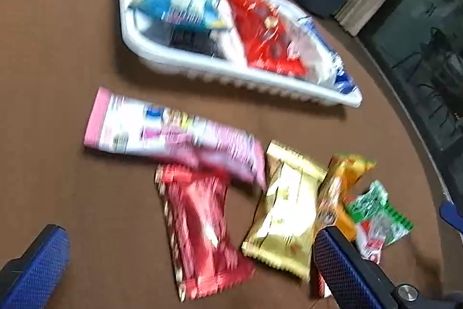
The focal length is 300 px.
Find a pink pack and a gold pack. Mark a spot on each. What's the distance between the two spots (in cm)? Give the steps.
Pink pack: at (172, 136), depth ≈ 18.1 cm
Gold pack: at (285, 211), depth ≈ 18.5 cm
Difference in the image plane ≈ 8.8 cm
Depth difference = 18.5 − 18.1 = 0.4 cm
Total distance = √(difference in the image plane² + depth difference²) = √(8.8² + 0.4²) = 8.8 cm
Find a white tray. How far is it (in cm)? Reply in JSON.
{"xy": [229, 74], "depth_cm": 23.6}
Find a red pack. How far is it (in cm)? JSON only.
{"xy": [200, 235], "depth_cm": 15.7}
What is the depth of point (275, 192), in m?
0.193
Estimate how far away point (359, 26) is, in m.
2.243
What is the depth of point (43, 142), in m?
0.162
